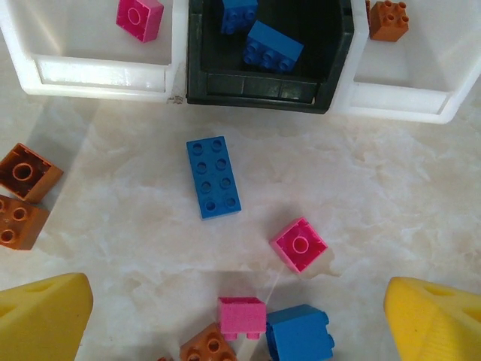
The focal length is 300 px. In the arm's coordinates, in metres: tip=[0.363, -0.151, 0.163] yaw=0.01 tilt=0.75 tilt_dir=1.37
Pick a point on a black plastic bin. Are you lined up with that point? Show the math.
Black plastic bin: pixel (263, 97)
Going straight down, the gripper lands at: (200, 274)
Offset right in the picture: about 0.042 m
Offset up in the picture: about 0.141 m
Picture right, in the arm's axes = (cos(yaw), sin(yaw)) = (cos(0.01), sin(0.01)) = (1.000, 0.010)
Picture up, in the arm's axes = (-sin(yaw), cos(yaw)) = (-0.010, 1.000)
Move = offset right * picture right + offset up * picture up = 0.042 * (1.000, 0.010) + 0.141 * (-0.010, 1.000) = (0.041, 0.141) m
Target = tip + move = (0.363, -0.151) + (0.041, 0.141) = (0.404, -0.010) m
Distance to move = sqrt(0.041^2 + 0.141^2) = 0.147 m
Lined up (within 0.02 m)? 0.147 >= 0.02, so no
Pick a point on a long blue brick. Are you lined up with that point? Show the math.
Long blue brick: pixel (214, 177)
Going straight down, the gripper lands at: (200, 274)
Offset right in the picture: about 0.006 m
Offset up in the picture: about 0.075 m
Picture right, in the arm's axes = (cos(yaw), sin(yaw)) = (cos(0.01), sin(0.01)) = (1.000, 0.010)
Picture up, in the arm's axes = (-sin(yaw), cos(yaw)) = (-0.010, 1.000)
Move = offset right * picture right + offset up * picture up = 0.006 * (1.000, 0.010) + 0.075 * (-0.010, 1.000) = (0.005, 0.075) m
Target = tip + move = (0.363, -0.151) + (0.005, 0.075) = (0.368, -0.076) m
Distance to move = sqrt(0.005^2 + 0.075^2) = 0.075 m
Lined up (within 0.02 m)? 0.075 >= 0.02, so no
